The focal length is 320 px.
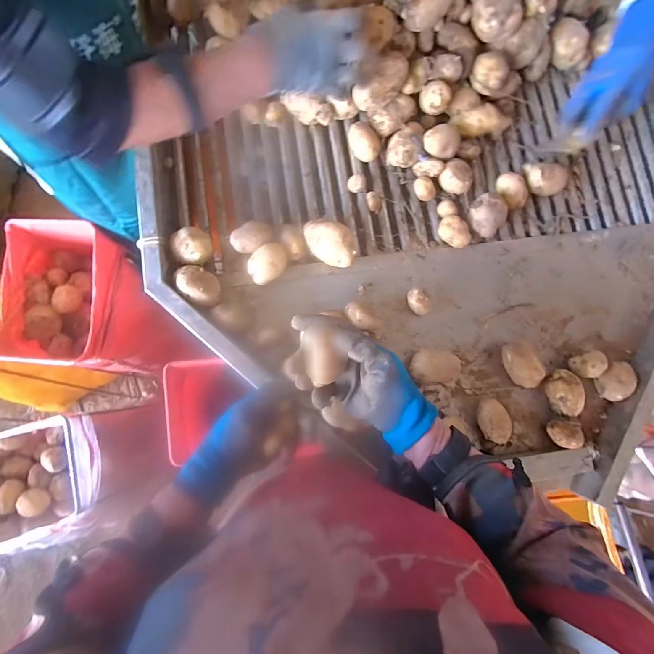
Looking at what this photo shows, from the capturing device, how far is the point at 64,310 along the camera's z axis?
703 mm

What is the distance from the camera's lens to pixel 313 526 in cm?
25.8

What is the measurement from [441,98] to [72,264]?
85.7 centimetres

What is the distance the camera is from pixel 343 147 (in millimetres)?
588

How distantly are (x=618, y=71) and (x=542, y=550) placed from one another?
2.045ft

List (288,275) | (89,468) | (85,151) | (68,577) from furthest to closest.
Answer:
(89,468), (288,275), (85,151), (68,577)

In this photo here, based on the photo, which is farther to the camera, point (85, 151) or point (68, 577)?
point (85, 151)

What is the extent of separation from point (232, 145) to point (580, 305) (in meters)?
0.69

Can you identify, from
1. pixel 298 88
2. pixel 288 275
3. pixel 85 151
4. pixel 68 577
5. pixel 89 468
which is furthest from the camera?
pixel 89 468

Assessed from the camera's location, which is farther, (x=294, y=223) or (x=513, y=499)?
(x=294, y=223)

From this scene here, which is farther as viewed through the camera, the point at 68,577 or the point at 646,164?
the point at 646,164

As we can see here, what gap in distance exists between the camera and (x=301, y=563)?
0.724 feet

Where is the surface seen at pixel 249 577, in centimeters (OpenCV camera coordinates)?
(-5.2, 16.7, 21.4)

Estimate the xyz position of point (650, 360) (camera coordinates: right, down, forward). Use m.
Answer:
(0.524, 0.054, 0.522)

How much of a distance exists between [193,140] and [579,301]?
745mm

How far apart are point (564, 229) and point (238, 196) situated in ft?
1.95

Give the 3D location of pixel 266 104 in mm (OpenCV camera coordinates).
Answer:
(-104, -385, 556)

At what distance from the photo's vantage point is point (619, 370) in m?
0.52

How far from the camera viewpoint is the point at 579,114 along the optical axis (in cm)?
50.5

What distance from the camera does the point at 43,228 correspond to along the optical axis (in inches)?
27.49

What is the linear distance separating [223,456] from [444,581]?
23.3 centimetres

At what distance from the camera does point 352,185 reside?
0.56m

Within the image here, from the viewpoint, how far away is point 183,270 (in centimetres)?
48.4
